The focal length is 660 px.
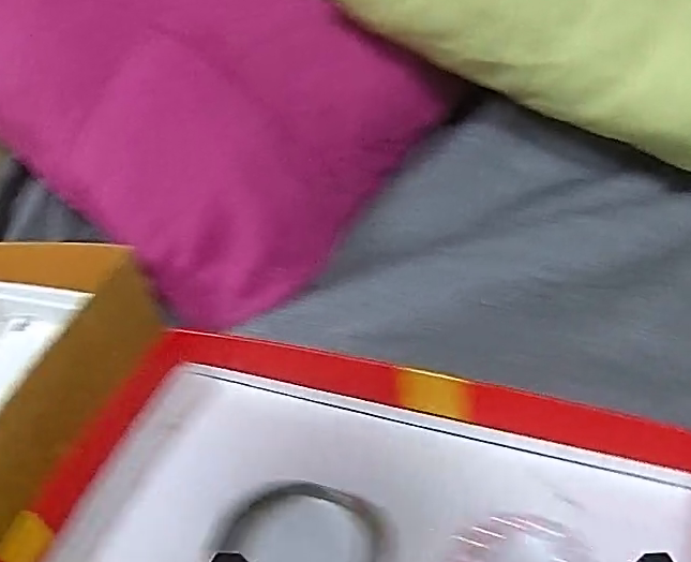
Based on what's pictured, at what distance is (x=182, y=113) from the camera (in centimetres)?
37.5

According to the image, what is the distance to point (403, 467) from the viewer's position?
254mm

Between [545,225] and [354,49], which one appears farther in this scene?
[354,49]

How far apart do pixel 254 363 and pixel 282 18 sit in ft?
0.774

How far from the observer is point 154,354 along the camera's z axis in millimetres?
310

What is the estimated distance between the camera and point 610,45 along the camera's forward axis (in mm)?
344

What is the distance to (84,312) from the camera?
12.18 inches

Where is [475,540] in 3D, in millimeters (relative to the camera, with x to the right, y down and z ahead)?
(46, 92, 220)

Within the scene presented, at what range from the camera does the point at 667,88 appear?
33.5cm

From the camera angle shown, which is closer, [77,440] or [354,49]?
[77,440]

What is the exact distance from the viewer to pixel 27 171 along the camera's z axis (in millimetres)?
491

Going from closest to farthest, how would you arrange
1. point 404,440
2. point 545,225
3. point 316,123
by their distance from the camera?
point 404,440, point 545,225, point 316,123

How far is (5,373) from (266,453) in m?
0.194

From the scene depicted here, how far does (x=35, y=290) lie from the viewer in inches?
14.58

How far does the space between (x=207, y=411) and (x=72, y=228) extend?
0.221 meters

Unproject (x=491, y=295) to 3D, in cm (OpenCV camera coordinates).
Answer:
(7.5, 0.7, 33.5)

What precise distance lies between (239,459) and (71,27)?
31.0 centimetres

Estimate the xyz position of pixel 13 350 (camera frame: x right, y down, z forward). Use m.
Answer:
(-0.210, 0.035, 0.375)

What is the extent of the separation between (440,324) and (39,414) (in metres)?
0.201

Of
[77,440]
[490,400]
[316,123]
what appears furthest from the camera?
[316,123]

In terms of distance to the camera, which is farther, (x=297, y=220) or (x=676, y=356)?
(x=297, y=220)

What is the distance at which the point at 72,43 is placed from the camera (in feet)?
1.282

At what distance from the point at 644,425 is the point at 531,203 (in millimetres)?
208
